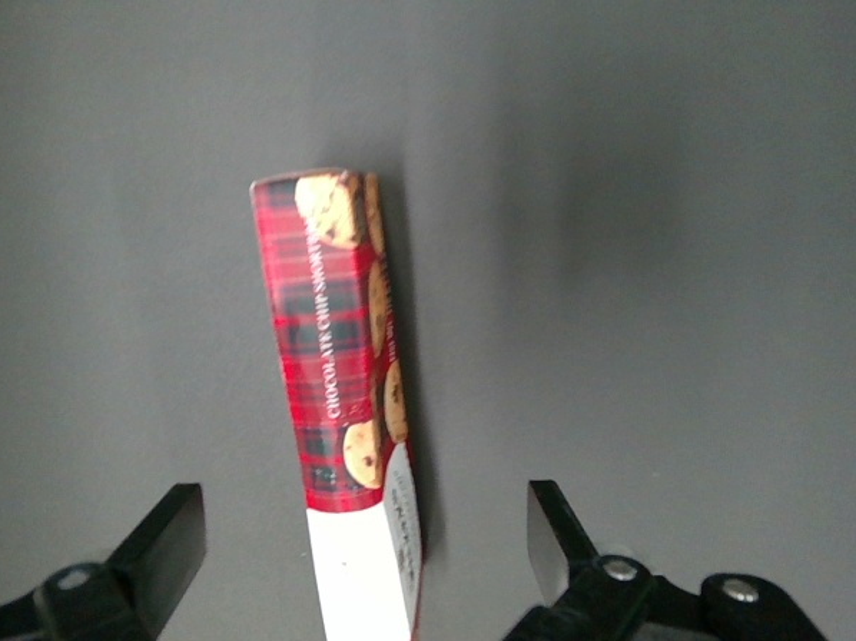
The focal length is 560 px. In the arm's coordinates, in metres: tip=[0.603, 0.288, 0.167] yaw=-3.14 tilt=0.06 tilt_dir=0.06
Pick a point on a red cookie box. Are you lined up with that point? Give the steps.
Red cookie box: pixel (345, 384)
Spot straight below the gripper: (392, 363)
Gap right in the image ≈ -0.015 m
Gap up in the image ≈ 0.006 m, after correcting for the viewing angle (in raw pixels, the point is below the landing spot)
Image right, in the arm's axes = (cos(yaw), sin(yaw)) = (cos(-3.14), sin(-3.14)) = (-1.000, -0.002)
Image up, in the arm's axes = (-sin(yaw), cos(yaw)) = (0.002, -1.000)
Move = gap right × image right + gap up × image up = -0.015 × (-1.000, -0.002) + 0.006 × (0.002, -1.000) = (0.015, -0.006) m
Goal = tip + move = (0.603, 0.288) + (0.015, -0.006) = (0.618, 0.282) m
Length of the move = √(0.015² + (-0.006)²) = 0.016 m
Lined up (within 0.02 m)? 0.016 < 0.02, so yes
